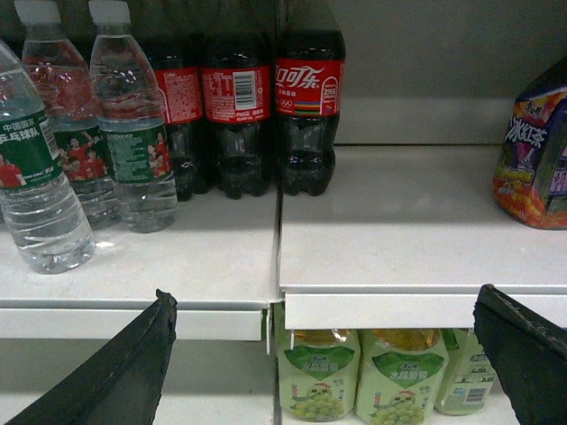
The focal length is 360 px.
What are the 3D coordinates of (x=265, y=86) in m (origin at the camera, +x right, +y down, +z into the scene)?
(-0.020, -0.140, 0.404)

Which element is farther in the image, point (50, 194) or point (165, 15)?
point (165, 15)

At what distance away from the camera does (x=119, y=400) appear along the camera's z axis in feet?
0.235

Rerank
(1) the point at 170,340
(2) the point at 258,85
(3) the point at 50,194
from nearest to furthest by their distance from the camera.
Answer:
(1) the point at 170,340, (3) the point at 50,194, (2) the point at 258,85

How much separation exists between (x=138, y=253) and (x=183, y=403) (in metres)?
0.257

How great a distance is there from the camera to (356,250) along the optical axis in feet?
1.132

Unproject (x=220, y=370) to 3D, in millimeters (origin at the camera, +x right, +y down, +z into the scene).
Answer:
(-94, 236, 533)

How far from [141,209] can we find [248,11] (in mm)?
262

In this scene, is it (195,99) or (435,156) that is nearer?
(195,99)

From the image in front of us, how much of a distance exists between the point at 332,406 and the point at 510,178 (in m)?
0.336

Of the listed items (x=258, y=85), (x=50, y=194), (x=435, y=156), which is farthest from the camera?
(x=435, y=156)

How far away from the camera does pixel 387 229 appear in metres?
0.380

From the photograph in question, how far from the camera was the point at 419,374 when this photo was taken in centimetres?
37.7

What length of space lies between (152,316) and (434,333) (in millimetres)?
329

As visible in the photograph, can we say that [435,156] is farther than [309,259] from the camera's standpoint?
Yes

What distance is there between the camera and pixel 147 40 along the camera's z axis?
371 millimetres

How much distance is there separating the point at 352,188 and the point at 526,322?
394mm

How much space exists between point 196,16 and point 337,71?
0.174m

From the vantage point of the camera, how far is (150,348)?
0.273 ft

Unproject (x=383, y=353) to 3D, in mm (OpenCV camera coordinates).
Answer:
(107, 151, 381)

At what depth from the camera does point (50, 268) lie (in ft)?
1.093

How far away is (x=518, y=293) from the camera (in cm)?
30.4

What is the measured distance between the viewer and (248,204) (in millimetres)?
447
